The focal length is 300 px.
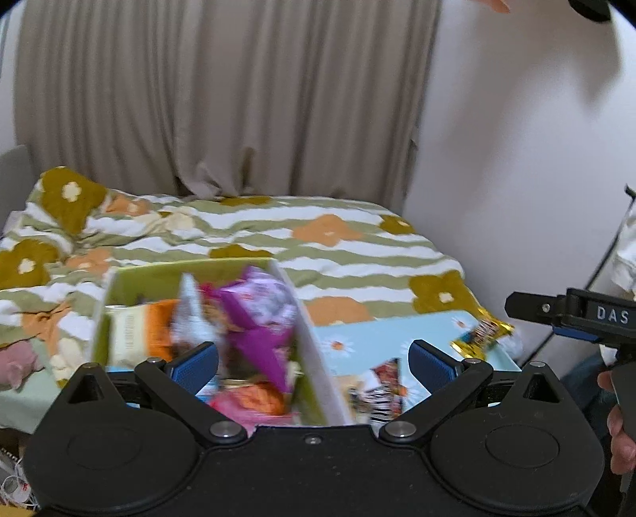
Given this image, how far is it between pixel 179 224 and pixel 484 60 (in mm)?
1453

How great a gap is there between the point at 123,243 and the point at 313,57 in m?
1.169

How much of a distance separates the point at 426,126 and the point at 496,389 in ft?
5.213

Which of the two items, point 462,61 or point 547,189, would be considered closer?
point 547,189

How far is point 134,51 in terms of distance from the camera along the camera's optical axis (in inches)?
32.74

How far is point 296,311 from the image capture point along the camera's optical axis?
35.7cm

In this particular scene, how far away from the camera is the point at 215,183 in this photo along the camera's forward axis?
1.291 meters

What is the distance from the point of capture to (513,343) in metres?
0.904

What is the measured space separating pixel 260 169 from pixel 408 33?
107.4cm

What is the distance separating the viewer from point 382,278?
0.973 meters

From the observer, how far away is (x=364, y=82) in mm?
1210

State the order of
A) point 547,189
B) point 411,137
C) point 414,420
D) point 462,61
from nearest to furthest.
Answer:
point 414,420 → point 547,189 → point 462,61 → point 411,137

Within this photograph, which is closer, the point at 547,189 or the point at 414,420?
the point at 414,420

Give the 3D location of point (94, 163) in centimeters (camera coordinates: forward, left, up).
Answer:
(108.8, 108.0, 55.3)

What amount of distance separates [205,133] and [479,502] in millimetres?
1408

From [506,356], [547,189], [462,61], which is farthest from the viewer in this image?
[462,61]

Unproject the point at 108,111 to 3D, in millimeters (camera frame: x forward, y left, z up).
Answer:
(966, 949, 756)

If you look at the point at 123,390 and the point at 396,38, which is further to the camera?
the point at 396,38

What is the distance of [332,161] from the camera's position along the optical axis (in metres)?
1.454

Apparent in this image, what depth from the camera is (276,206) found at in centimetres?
120.7

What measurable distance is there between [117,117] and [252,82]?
2.153ft

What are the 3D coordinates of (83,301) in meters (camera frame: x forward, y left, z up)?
(0.595, 0.597, -0.068)

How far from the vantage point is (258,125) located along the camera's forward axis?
3.916ft
